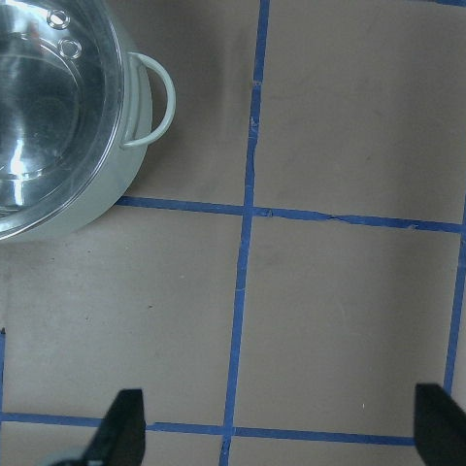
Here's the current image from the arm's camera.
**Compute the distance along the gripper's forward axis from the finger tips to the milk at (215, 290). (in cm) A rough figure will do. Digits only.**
Milk not visible.

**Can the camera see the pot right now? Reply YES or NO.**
YES.

